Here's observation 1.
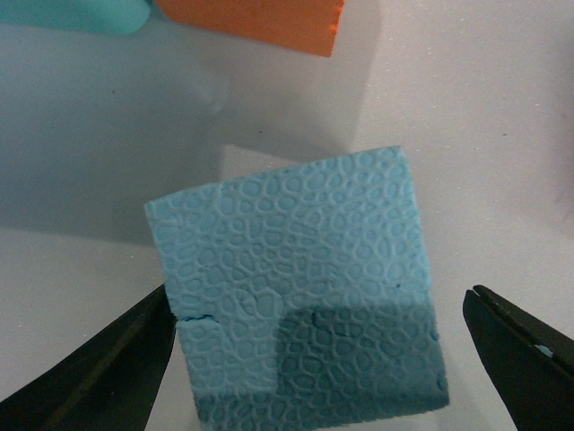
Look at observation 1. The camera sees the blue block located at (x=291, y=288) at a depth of 7.7cm.
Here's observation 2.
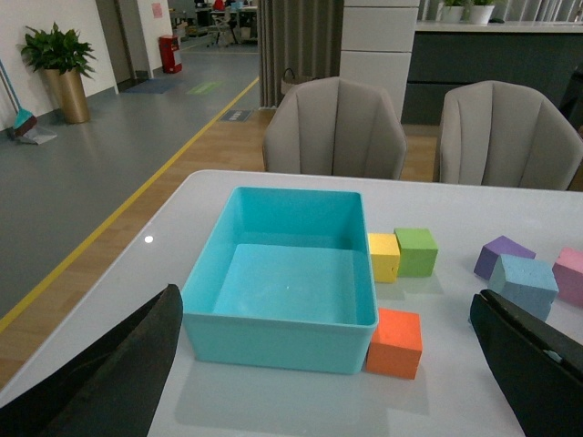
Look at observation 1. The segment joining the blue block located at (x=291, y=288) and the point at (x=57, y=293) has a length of 11.4cm.
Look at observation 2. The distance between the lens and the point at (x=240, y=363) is 46.8cm.
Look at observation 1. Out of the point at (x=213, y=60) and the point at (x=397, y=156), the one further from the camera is the point at (x=213, y=60).
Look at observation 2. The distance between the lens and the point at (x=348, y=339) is 41.1cm.
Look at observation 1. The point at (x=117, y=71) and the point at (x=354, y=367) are 13.4cm apart.
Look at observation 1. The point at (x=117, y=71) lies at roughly 13.7cm from the camera.
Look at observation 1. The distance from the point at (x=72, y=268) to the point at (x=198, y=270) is 9.3cm.
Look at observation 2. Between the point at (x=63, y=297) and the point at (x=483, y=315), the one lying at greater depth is the point at (x=63, y=297).
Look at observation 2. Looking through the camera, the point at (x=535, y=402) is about 7.8cm away.
